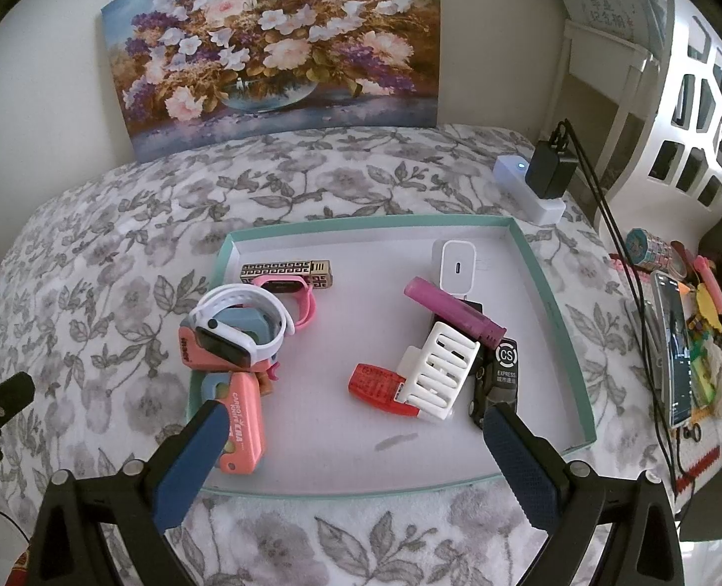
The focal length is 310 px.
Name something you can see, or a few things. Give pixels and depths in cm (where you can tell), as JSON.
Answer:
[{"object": "black plug", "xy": [537, 182], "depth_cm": 30.8}, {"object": "teal-rimmed white tray", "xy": [554, 306], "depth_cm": 22.5}, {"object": "pink box cutter", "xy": [243, 418], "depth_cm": 17.0}, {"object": "flower painting", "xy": [273, 48]}, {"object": "pink watch", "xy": [298, 296], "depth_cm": 25.9}, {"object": "gold patterned bar", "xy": [286, 268], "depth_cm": 25.7}]

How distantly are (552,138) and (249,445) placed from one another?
40.6 centimetres

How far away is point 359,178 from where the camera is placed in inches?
14.53

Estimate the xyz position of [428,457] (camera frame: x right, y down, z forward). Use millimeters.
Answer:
(48, 112, 185)

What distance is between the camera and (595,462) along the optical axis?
16.8 cm

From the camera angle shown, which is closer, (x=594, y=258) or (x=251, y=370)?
(x=251, y=370)

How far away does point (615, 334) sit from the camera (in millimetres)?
235

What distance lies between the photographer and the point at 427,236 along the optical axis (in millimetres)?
298

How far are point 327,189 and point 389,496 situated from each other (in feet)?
1.07

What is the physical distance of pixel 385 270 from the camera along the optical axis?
0.28 m

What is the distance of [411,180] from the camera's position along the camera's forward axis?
1.199 feet

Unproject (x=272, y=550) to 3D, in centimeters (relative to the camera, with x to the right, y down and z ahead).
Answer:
(-5.9, 17.3, 14.6)

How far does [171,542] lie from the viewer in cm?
13.9

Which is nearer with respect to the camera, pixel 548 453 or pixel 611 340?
pixel 548 453

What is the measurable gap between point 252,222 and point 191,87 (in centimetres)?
33.4

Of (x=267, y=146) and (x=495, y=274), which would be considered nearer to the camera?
(x=495, y=274)

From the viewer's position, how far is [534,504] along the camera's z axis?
0.06 m

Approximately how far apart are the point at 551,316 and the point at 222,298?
0.845ft
